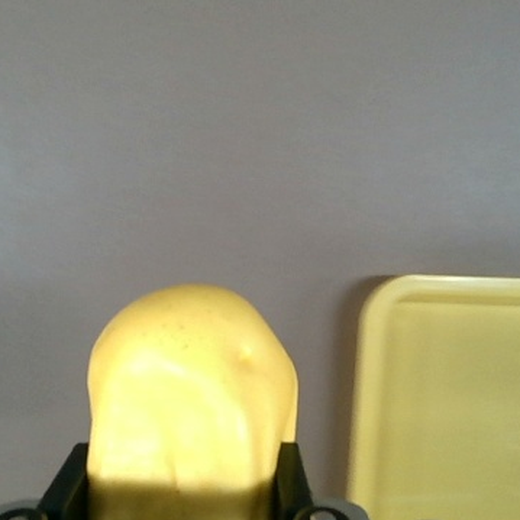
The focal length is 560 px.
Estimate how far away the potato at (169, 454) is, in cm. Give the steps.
Physical size: about 4.5 cm
Edge pixels: (89, 454), (277, 454)
Size in the image = 277 - 89 = 188 px
Distance from the camera = focal length * physical size / size in the image = 560 * 4.5 / 188 = 13.4 cm
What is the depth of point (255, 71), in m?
0.41
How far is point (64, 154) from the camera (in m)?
0.42
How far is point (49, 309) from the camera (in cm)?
42.9
